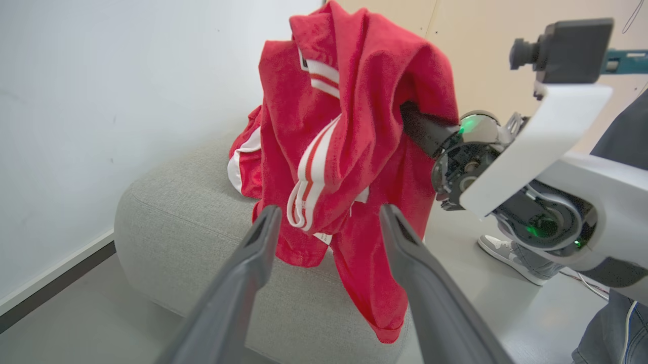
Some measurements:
1. Farther one, the seat at [192, 212] or the surface at [88, 156]?
The surface at [88, 156]
2. What depth would a depth sensor at the camera report for the surface at [310, 300] in mm?
Approx. 349 mm
3. Which one is closer up, the surface at [551, 316] or the surface at [57, 152]?
The surface at [57, 152]
4. Depth-wise, how much farther is the surface at [364, 278] than the surface at [281, 83] in mm?
Approx. 67 mm
5. So how far away from us is the surface at [450, 163] in this picture in mm?
Approx. 164 mm
